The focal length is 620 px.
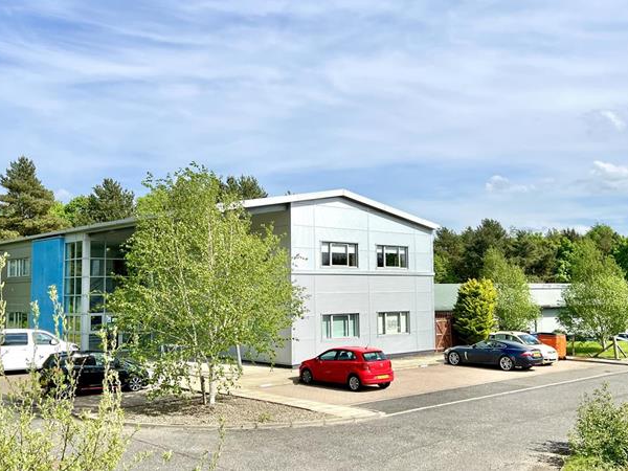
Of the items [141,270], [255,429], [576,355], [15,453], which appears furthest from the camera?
[576,355]

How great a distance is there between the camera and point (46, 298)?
1294 inches

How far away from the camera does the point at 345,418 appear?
1574 cm

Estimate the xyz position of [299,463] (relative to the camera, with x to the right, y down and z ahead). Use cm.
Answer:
(-26, 421, 1140)

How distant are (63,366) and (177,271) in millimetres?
4493

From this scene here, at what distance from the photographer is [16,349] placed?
2460 centimetres

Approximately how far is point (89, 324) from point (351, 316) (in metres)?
13.5

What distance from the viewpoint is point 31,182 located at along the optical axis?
194 feet

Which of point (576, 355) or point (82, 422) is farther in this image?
point (576, 355)

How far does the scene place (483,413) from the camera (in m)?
16.4

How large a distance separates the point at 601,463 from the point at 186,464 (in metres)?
6.97

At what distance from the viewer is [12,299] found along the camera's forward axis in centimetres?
3797

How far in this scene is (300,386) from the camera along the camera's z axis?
21637 mm

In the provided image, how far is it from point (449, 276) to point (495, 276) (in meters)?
30.3

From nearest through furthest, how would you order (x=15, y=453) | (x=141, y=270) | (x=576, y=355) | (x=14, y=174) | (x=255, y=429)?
(x=15, y=453) < (x=255, y=429) < (x=141, y=270) < (x=576, y=355) < (x=14, y=174)

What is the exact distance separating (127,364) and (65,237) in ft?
59.0

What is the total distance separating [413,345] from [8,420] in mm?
28138

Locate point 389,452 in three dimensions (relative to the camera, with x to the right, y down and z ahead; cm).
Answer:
(150, 429, 1219)

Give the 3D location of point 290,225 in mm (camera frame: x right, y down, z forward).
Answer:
(-1015, -427, 26570)

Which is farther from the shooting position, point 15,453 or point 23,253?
point 23,253

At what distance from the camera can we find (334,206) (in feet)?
94.2

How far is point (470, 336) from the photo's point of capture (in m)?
34.2

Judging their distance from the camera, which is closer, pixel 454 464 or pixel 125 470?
pixel 125 470
